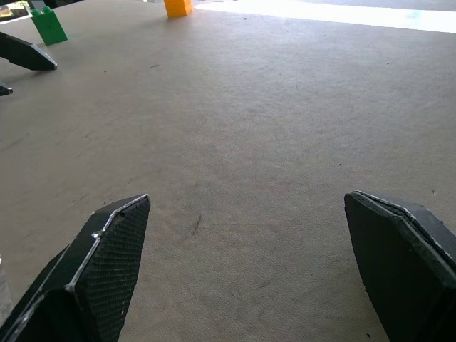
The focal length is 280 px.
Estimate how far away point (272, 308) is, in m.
0.096
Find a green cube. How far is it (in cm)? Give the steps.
Pixel: (46, 23)
Endpoints: (38, 30), (58, 20)
Span in pixels = √((58 − 38)² + (30 − 20)²) = 22 px
True span ≈ 3.0 cm
Distance = focal length × true span / span in pixels = 280 × 3.0 / 22 = 38.2 cm
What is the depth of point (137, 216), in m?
0.088
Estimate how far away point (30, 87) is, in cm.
28.2
